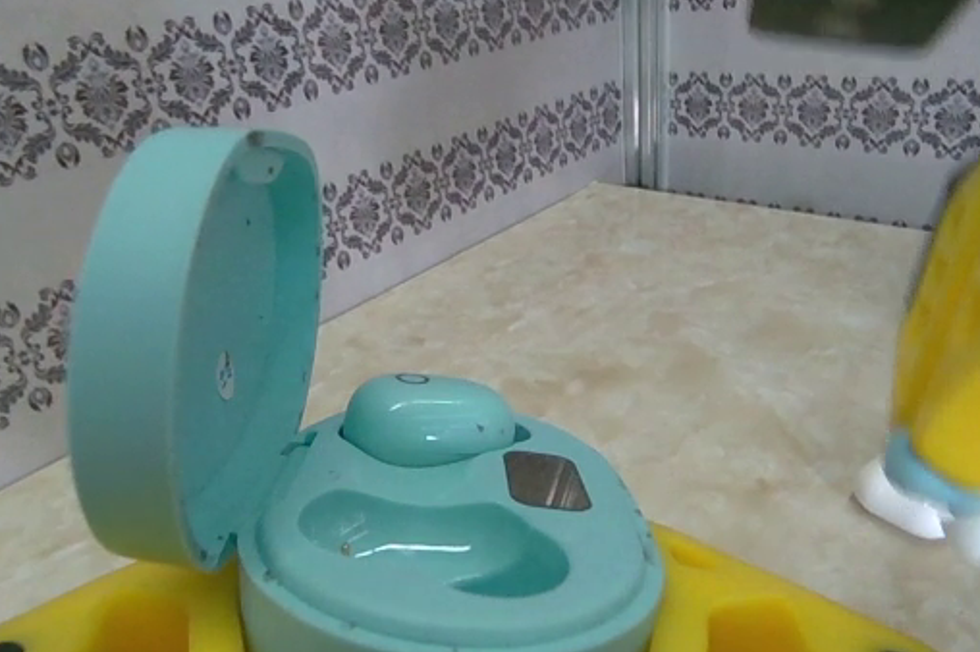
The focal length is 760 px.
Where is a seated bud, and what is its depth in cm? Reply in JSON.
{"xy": [423, 411], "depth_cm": 8.7}
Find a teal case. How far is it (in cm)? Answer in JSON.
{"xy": [454, 595], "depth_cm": 5.8}
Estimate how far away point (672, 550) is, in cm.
7.9
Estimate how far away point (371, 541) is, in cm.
7.2
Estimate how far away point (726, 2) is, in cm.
75.7
